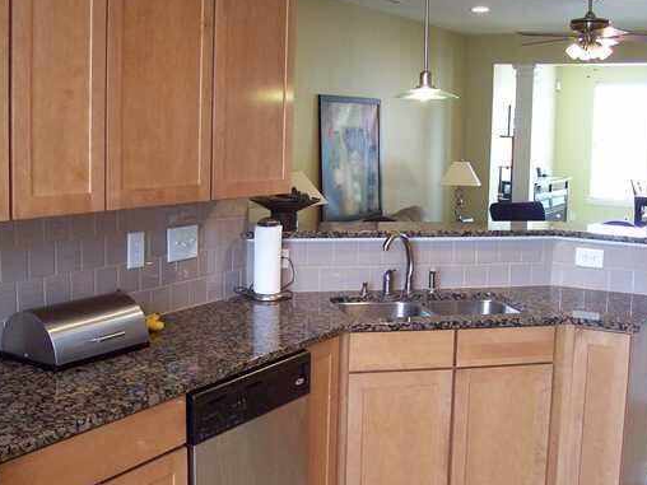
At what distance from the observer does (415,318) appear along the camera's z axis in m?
3.09

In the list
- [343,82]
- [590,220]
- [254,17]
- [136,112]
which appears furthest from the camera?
[590,220]

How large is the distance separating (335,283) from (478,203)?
6.33 m

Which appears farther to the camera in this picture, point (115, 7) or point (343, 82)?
point (343, 82)

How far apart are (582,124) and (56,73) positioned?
11.6 m

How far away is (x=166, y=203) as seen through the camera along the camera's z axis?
99.8 inches

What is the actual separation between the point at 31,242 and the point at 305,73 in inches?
160

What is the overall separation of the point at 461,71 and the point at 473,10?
1948mm

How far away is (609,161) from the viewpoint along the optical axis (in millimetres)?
12526

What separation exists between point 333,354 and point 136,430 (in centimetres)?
96

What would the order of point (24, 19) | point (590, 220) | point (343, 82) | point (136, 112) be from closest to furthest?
point (24, 19) → point (136, 112) → point (343, 82) → point (590, 220)

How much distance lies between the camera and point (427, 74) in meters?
3.97

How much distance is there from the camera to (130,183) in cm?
239

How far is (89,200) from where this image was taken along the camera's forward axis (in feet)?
7.39

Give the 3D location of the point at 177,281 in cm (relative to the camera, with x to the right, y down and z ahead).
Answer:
(-55, 15, 305)

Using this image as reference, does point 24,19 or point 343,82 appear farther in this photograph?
point 343,82

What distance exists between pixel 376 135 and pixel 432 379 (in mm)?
4512

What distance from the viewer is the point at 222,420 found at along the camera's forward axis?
2340 millimetres

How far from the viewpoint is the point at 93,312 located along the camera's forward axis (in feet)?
7.94

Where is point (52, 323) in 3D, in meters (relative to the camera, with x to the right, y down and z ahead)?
(-0.77, 0.23, 2.29)

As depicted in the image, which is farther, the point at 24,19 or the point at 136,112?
the point at 136,112

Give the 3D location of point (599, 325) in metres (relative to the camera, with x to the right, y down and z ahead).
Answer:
(1.05, 0.32, 3.11)

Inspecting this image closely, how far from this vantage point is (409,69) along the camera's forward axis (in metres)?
7.88
